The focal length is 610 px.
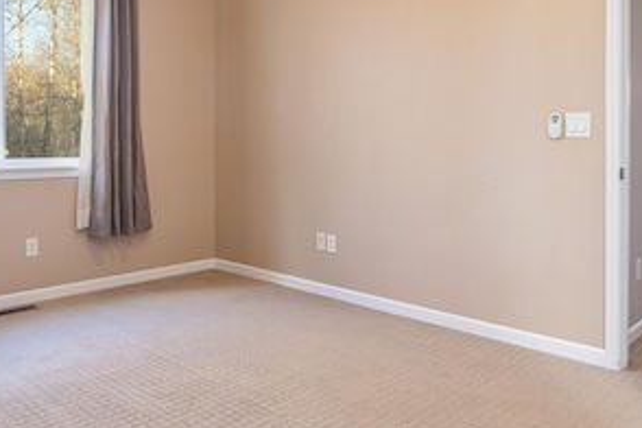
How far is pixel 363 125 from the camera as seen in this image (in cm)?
402

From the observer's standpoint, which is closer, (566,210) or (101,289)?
(566,210)

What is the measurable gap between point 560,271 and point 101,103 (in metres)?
3.16

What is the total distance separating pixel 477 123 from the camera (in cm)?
342

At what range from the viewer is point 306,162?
441cm

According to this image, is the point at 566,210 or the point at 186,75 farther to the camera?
the point at 186,75

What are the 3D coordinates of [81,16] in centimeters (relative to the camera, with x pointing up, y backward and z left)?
(144, -416, 173)

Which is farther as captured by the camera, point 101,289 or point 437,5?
point 101,289

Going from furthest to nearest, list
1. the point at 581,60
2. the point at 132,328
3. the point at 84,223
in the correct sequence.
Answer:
the point at 84,223 > the point at 132,328 > the point at 581,60

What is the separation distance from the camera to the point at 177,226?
4.94 metres

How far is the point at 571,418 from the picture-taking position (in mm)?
2569

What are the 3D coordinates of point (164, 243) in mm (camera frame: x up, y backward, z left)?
(-217, -4863, 1267)

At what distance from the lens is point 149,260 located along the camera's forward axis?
477 cm

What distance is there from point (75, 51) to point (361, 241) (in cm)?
247

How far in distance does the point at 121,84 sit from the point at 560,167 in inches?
119

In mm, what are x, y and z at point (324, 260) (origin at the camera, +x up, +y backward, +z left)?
(-311, -4371, -12)

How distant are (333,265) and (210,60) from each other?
207cm

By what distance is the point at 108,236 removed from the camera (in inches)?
173

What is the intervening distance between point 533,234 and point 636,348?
0.84m

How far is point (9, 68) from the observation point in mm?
3913

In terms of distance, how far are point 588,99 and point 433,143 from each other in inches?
36.0

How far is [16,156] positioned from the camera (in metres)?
4.01

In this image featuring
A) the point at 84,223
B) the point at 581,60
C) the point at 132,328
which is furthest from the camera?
the point at 84,223
